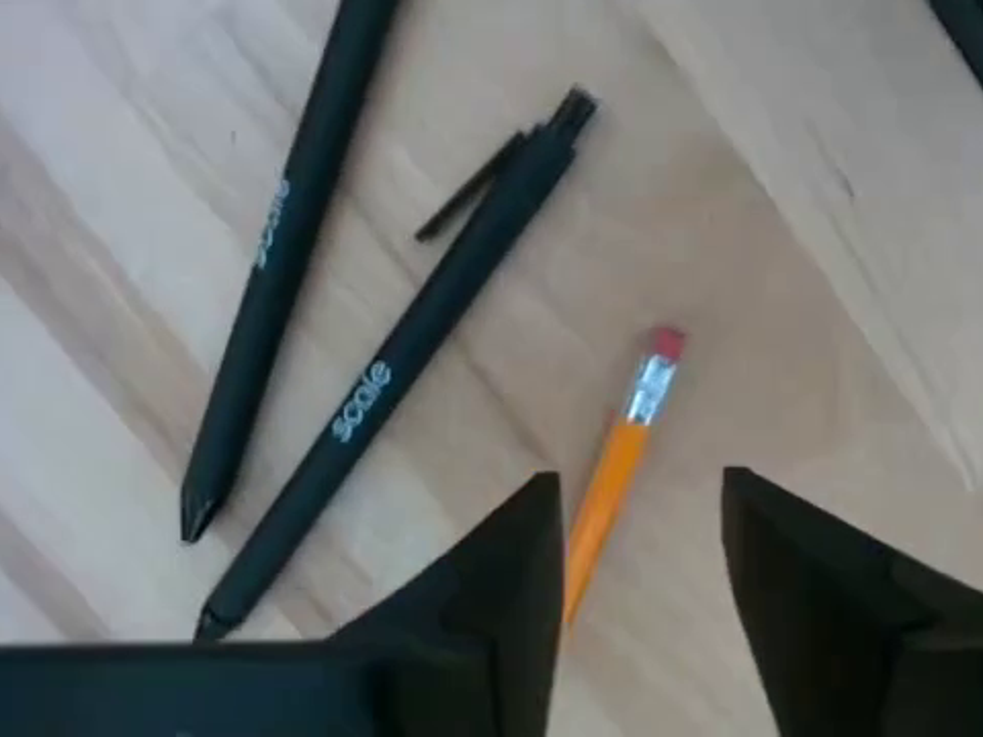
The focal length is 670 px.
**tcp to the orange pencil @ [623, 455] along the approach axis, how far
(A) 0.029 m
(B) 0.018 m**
B

